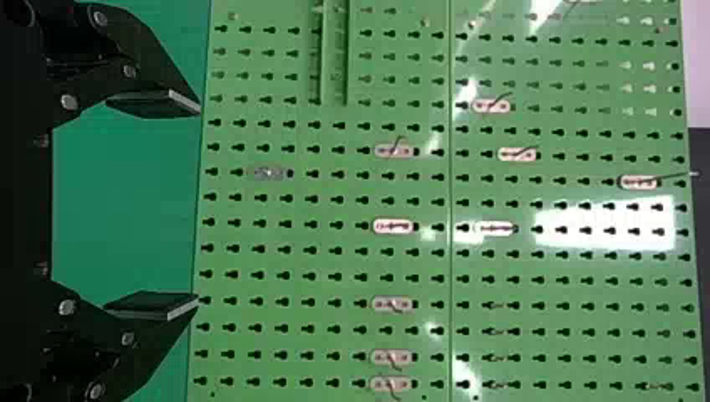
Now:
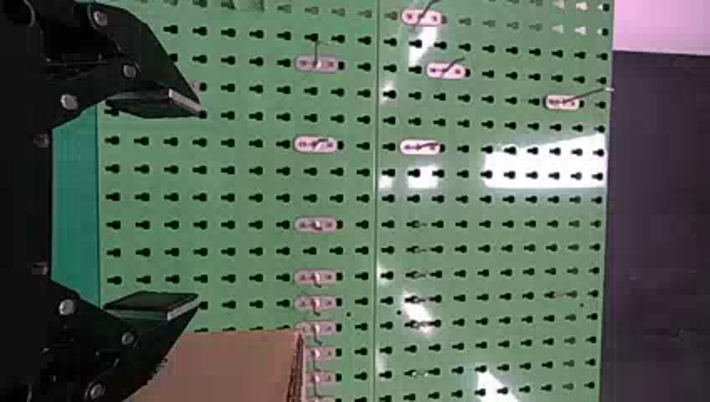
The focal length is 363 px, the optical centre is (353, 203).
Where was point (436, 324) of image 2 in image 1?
out of view
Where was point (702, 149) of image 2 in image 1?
out of view
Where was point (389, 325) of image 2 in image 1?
out of view
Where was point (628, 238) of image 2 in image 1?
out of view
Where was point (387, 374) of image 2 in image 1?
out of view
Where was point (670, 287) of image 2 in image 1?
out of view
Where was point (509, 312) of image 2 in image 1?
out of view
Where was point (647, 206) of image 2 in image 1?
out of view
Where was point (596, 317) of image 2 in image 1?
out of view
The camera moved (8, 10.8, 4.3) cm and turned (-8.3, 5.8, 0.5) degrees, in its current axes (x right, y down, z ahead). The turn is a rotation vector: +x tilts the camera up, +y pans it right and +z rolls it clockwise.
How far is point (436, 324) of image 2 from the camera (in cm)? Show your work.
Same point in image 1: out of view, so can't triangulate
Estimated depth ≈ 79.8 cm
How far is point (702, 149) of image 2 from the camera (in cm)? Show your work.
Same point in image 1: out of view, so can't triangulate
Estimated depth ≈ 166.0 cm
